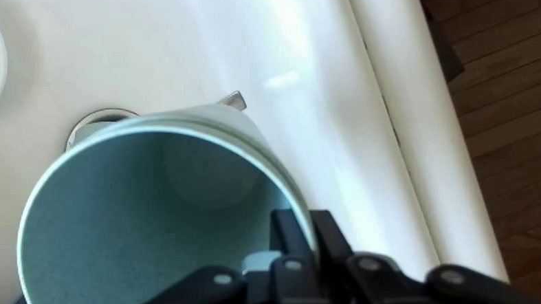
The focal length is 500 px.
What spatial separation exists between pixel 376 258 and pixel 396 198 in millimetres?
224

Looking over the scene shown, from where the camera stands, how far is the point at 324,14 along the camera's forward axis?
0.33m

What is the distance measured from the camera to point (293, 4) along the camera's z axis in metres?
0.33

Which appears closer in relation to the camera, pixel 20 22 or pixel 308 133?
pixel 308 133

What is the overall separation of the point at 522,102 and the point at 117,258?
4.411 feet

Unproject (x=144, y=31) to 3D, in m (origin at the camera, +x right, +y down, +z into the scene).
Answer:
(-0.131, -0.123, 0.517)

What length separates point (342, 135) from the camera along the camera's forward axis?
34.1 centimetres

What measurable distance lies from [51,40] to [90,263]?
0.40m

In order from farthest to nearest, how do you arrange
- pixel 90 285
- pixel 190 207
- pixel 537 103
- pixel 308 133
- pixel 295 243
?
1. pixel 537 103
2. pixel 308 133
3. pixel 190 207
4. pixel 90 285
5. pixel 295 243

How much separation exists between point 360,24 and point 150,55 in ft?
0.84

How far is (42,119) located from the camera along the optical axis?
0.53 m

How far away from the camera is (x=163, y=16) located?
1.686 feet

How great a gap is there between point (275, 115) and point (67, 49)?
0.23m

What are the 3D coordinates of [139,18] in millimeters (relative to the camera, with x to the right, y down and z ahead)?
(-134, -137, 514)

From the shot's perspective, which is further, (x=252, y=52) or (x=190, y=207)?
(x=252, y=52)

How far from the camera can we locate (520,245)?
140.1 centimetres

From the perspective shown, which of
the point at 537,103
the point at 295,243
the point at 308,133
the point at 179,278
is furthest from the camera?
the point at 537,103

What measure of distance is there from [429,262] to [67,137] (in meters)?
0.39

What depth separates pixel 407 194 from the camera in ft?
1.15

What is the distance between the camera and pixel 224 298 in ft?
0.36

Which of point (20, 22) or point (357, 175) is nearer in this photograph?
point (357, 175)

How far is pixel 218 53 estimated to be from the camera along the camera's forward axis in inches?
20.37

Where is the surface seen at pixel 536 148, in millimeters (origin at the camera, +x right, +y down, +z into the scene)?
(664, -6, 1366)
